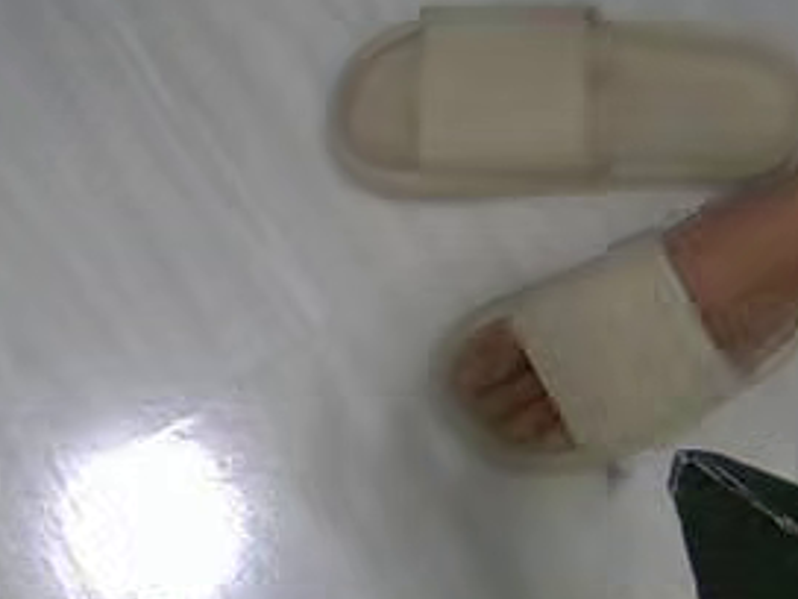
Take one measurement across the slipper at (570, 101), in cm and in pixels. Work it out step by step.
Real size ≈ 9.9 cm
Opposite edges: (570, 10), (570, 189)
Size in pixels = 189 − 10 = 179 px
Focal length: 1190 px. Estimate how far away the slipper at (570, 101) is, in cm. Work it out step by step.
Depth = focal length × real size ÷ size in pixels = 1190 × 9.9 ÷ 179 = 65.8 cm
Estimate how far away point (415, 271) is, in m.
0.647
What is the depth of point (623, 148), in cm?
62.2
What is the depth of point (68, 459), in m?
0.633
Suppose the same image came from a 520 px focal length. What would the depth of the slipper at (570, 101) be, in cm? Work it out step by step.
Depth = focal length × real size ÷ size in pixels = 520 × 9.9 ÷ 179 = 28.8 cm
